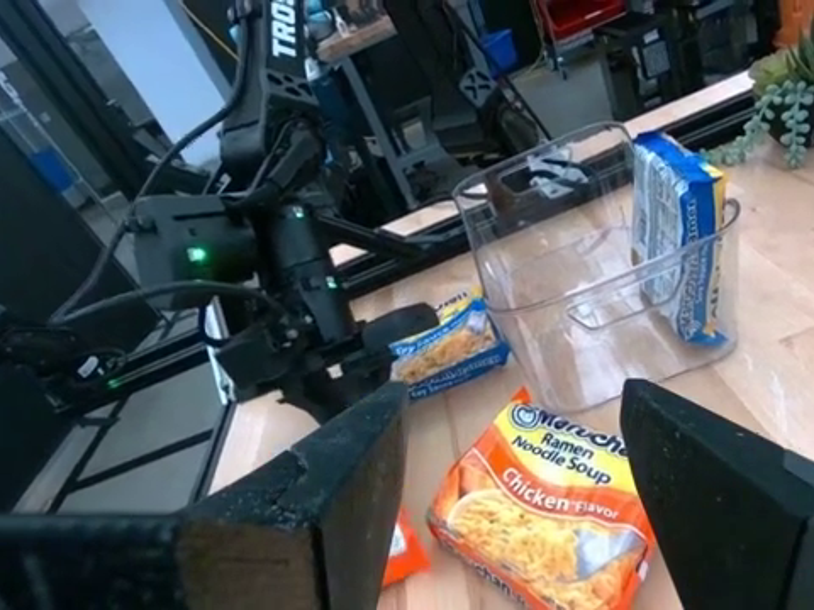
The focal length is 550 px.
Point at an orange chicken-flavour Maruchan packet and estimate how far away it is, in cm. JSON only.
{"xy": [538, 515], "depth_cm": 29.9}
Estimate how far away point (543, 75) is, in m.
4.097
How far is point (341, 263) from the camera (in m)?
0.710
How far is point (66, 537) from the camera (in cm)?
3.5
